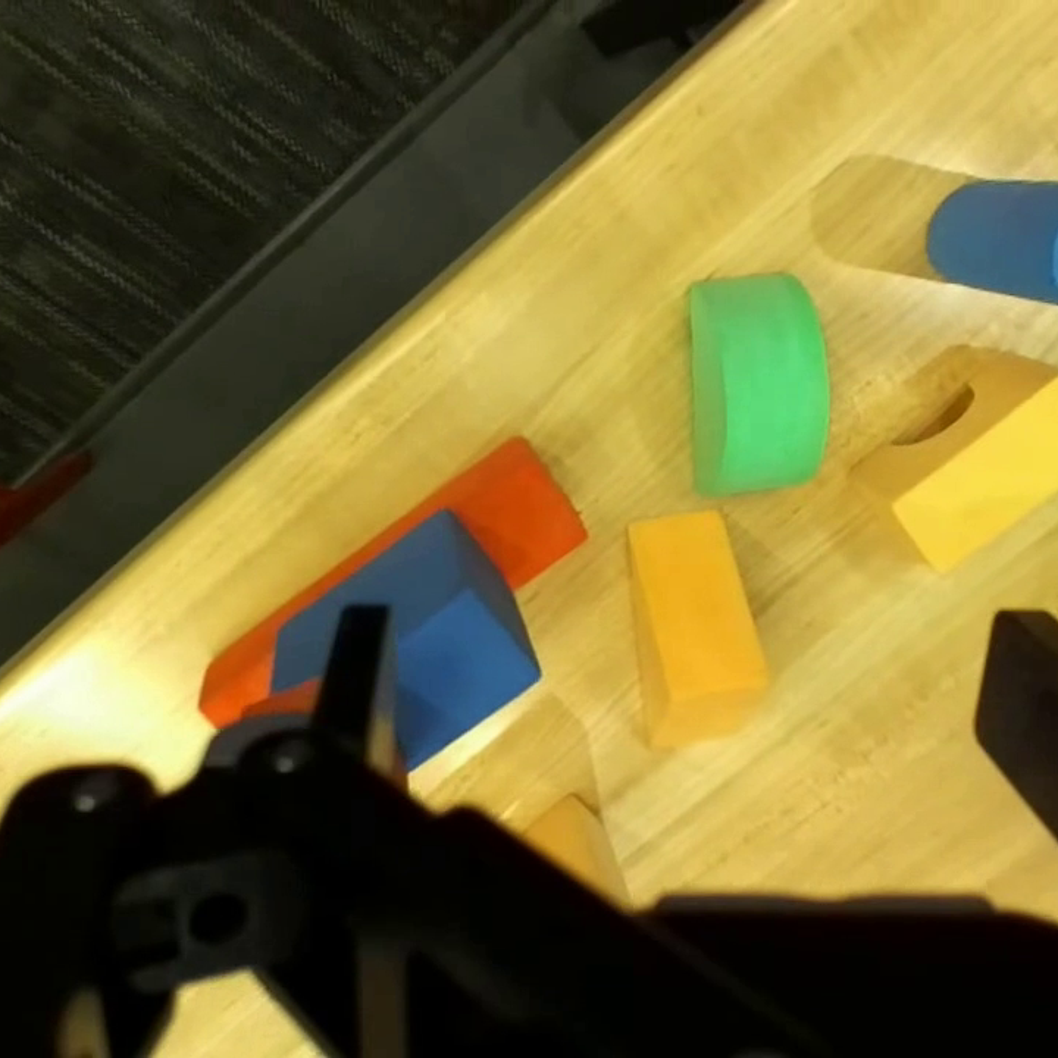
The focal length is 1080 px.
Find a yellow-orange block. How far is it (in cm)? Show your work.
Pixel: (700, 625)
Edge pixels: (639, 635), (752, 621)
Size in pixels = √((752 - 639)² + (635 - 621)²) = 114 px
Real size ≈ 4.2 cm
Depth = focal length × real size / size in pixels = 1080 × 4.2 / 114 = 39.8 cm
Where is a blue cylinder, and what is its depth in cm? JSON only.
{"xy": [1051, 243], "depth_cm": 32.1}
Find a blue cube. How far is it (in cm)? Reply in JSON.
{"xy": [419, 638], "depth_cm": 30.1}
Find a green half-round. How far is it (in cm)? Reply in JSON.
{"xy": [761, 384], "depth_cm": 36.4}
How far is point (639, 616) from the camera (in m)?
0.417
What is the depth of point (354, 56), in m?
1.199
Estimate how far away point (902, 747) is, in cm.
46.8
